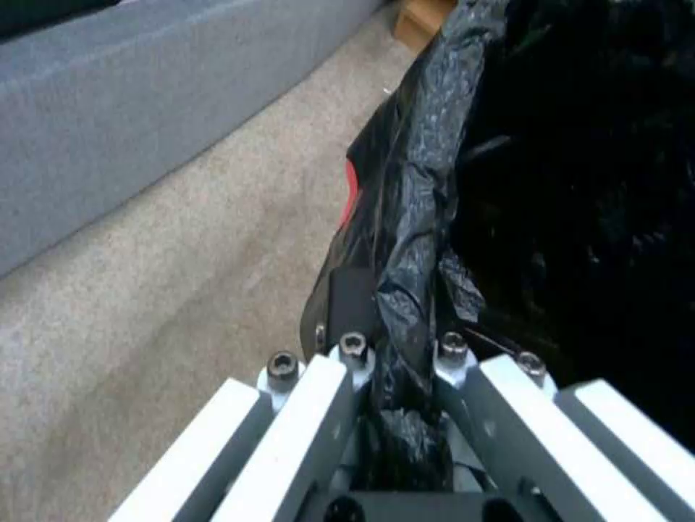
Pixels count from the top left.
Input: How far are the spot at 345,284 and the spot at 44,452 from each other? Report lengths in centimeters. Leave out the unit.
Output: 38.6
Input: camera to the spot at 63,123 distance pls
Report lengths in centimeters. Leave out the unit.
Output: 34.9
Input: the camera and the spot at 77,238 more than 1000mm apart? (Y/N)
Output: N
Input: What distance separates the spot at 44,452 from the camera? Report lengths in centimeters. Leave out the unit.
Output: 33.3
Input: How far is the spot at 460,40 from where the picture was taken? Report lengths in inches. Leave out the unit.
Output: 4.8
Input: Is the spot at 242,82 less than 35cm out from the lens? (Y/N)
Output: N
